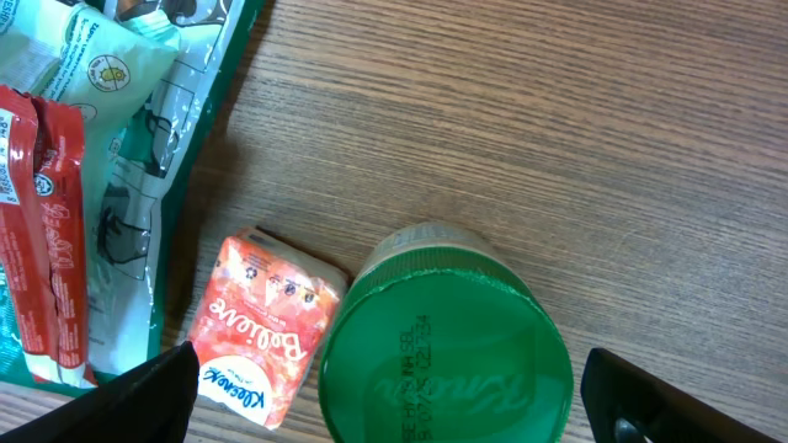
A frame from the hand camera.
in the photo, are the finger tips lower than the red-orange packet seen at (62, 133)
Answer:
Yes.
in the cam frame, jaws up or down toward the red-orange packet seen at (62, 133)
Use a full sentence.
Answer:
In image space, the end effector points at the red-orange packet seen at (62, 133) after moving up.
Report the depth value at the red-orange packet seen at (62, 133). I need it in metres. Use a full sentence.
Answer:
The photo places the red-orange packet seen at (62, 133) at a depth of 0.119 metres.
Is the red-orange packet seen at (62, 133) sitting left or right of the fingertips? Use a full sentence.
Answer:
With the gripper as reference, the red-orange packet seen at (62, 133) sits to the left.
